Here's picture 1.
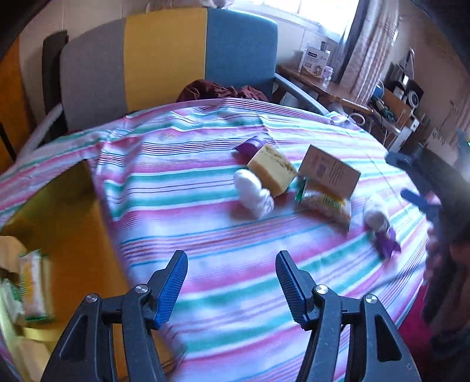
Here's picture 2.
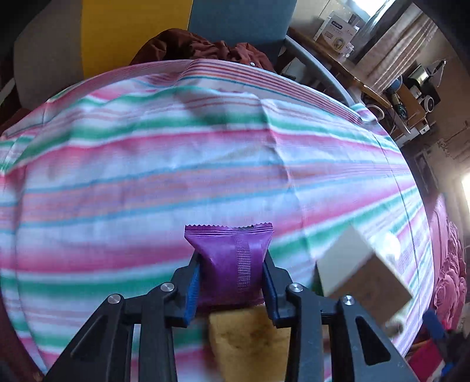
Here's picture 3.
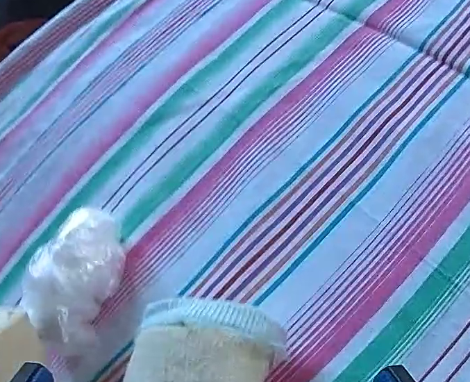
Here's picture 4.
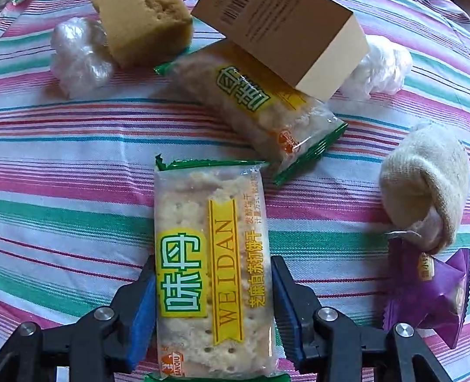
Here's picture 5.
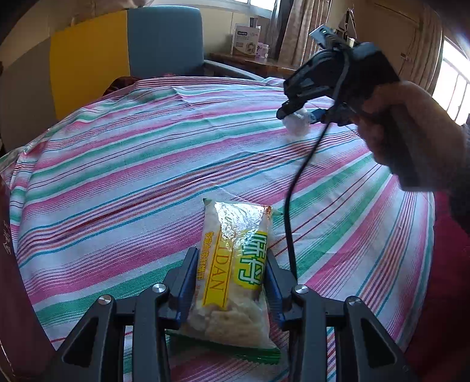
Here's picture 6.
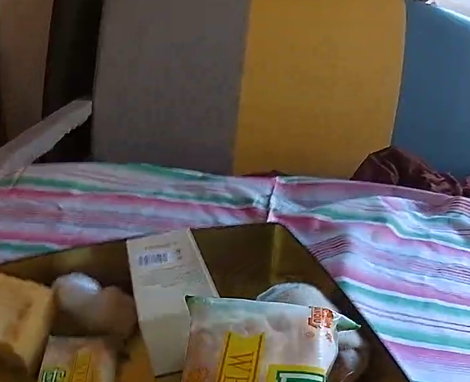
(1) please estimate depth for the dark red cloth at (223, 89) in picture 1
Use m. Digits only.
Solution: 0.521
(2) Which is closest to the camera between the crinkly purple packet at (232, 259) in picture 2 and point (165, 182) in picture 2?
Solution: crinkly purple packet at (232, 259) in picture 2
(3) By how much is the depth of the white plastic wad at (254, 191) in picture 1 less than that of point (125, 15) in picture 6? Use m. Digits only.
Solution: 0.736
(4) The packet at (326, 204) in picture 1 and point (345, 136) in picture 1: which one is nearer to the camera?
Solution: packet at (326, 204) in picture 1
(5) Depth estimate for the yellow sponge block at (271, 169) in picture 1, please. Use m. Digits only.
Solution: 0.242
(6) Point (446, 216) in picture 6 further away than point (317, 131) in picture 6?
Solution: No.
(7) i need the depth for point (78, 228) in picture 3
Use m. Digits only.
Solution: 0.185
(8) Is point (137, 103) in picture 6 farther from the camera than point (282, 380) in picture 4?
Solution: Yes.
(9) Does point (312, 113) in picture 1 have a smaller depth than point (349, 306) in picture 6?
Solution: No.
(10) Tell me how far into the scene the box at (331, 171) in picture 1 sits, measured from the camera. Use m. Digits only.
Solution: 0.244
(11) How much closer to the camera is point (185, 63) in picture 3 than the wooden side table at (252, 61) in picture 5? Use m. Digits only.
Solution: 0.514
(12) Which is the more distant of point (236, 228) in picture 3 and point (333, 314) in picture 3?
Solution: point (236, 228) in picture 3
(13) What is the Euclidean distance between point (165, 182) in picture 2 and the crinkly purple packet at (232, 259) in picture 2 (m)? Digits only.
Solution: 0.080
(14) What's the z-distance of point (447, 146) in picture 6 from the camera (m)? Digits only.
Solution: 0.936
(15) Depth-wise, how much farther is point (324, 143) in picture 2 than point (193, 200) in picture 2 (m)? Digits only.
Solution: 0.073
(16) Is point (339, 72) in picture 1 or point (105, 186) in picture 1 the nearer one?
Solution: point (105, 186) in picture 1
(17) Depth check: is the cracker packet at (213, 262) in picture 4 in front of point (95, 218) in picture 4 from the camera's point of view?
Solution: Yes.
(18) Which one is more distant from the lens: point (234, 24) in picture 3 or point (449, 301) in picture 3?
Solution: point (234, 24) in picture 3
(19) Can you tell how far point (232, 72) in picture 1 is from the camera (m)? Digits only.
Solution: 0.692
